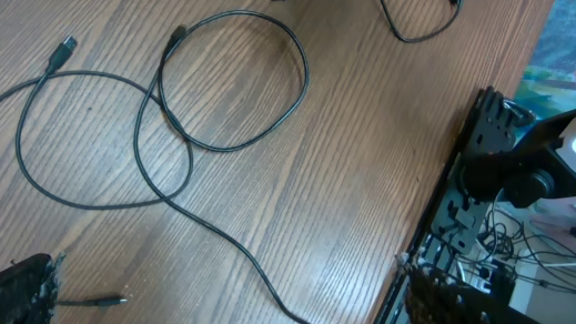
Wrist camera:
(1) is the small plug at (61, 54) left of the jaws
A. Yes
B. No
Solution: A
(2) How much reach is still needed along the approach axis to get level with the small plug at (61, 54)?
A. 61.1 in
B. 13.3 in
C. 28.5 in
Solution: B
